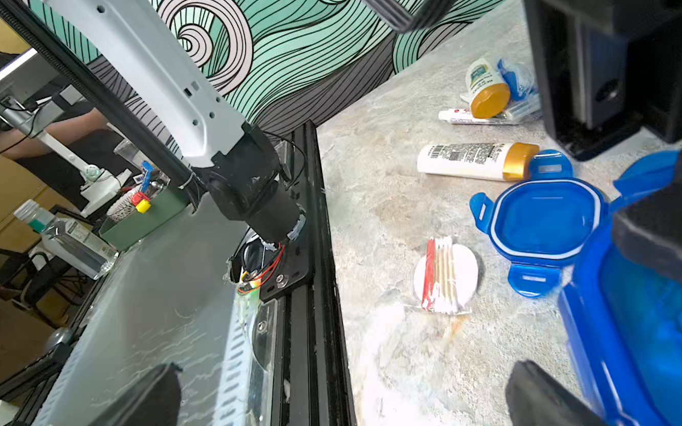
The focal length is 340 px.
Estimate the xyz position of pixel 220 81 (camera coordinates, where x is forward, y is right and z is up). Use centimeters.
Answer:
(65.0, -23.4, 24.1)

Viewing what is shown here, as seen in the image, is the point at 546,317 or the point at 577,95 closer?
the point at 577,95

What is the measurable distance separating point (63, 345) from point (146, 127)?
1.275ft

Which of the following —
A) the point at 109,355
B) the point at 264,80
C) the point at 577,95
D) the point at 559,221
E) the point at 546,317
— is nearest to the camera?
the point at 577,95

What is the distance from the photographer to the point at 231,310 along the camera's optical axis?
43.5 centimetres

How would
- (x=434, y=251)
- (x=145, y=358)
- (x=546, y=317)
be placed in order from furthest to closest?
(x=145, y=358) > (x=434, y=251) > (x=546, y=317)

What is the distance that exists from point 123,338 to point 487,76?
61.3 cm

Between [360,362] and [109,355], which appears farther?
[109,355]

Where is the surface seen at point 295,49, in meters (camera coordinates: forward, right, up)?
(0.634, -0.085, 0.292)

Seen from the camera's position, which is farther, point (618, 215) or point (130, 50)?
point (130, 50)

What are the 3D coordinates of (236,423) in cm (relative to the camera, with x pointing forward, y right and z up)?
(32.3, -9.4, -17.5)

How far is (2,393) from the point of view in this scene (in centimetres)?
61.8

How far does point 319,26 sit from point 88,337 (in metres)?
0.657

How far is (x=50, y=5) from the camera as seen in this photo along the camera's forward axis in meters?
0.256

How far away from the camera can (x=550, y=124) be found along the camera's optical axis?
3.79 inches

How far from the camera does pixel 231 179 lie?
1.208 feet

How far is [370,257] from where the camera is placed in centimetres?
37.1

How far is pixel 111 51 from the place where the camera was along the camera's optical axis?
289 mm

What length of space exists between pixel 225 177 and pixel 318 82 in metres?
0.381

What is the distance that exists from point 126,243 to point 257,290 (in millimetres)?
522

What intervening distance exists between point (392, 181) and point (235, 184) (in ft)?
0.624

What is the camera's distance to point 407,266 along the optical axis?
338 millimetres

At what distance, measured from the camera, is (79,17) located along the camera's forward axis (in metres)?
0.264
